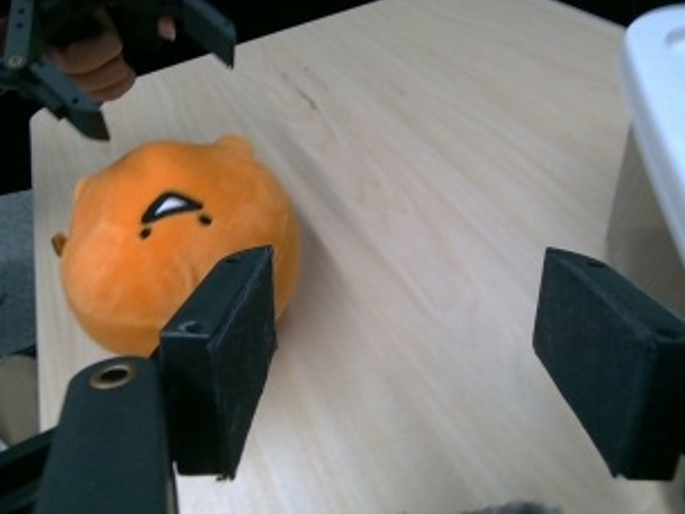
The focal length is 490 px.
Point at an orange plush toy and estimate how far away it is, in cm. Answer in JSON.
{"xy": [185, 205], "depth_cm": 22.7}
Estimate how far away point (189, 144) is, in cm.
27.8
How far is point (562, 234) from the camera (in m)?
0.326
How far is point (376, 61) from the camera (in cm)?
52.8
